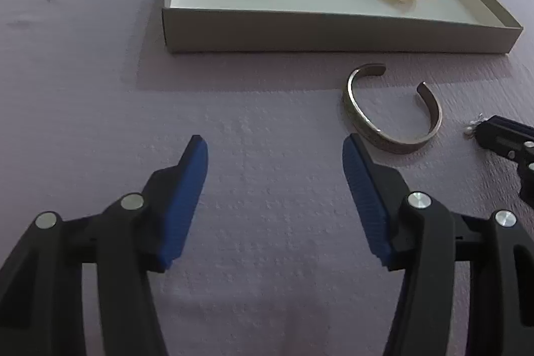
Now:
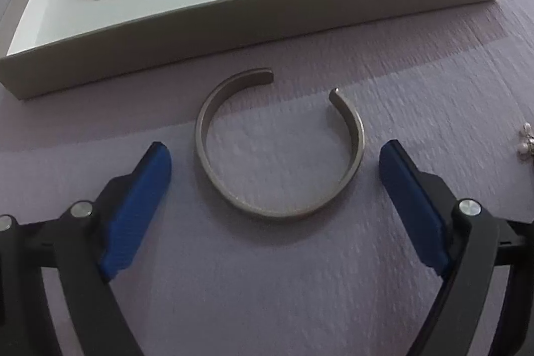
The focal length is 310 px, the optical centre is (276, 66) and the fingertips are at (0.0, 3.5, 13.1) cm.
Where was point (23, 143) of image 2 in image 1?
[178, 86]
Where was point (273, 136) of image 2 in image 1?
[387, 106]
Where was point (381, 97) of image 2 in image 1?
[443, 96]
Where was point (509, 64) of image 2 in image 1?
[515, 95]
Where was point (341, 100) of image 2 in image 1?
[428, 89]
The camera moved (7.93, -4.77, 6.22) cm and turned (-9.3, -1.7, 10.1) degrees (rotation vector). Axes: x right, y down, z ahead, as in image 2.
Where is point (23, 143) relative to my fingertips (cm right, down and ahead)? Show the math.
Same point in image 1: (178, 86)
Lens distortion: too large to triangulate
Depth ≈ 11.8 cm
Right of the camera ≈ -13.3 cm
Down from the camera ≈ 4.0 cm
Offset = (right, down, depth) − fingertips = (-13.3, 4.0, 11.8) − (0.0, 3.5, 13.1) = (-13.3, 0.5, -1.3) cm
Between the fingers? no
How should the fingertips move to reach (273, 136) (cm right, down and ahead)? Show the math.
Same point in image 1: (387, 106)
Lens distortion: too large to triangulate
Depth ≈ 12.5 cm
Right of the camera = (x − centre x) × depth ÷ focal length = (273 − 276) × 12.5 ÷ 310 = -0.1 cm
Down from the camera = (y − centre y) × depth ÷ focal length = (136 − 66) × 12.5 ÷ 310 = 2.8 cm
Offset = (right, down, depth) − fingertips = (-0.1, 2.8, 12.5) − (0.0, 3.5, 13.1) = (-0.1, -0.7, -0.6) cm
Between the fingers? yes
